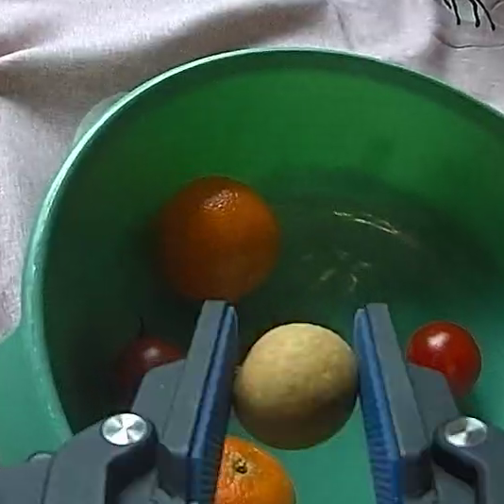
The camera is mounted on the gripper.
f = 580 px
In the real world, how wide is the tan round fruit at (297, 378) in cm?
Measured across, the tan round fruit at (297, 378) comes to 2.3 cm.
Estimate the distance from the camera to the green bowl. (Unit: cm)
Measured from the camera, the green bowl is 25.3 cm away.
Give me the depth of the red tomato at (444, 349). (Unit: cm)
The depth of the red tomato at (444, 349) is 20.5 cm.
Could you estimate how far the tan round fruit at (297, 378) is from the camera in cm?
Relative to the camera, the tan round fruit at (297, 378) sits at a depth of 10.4 cm.
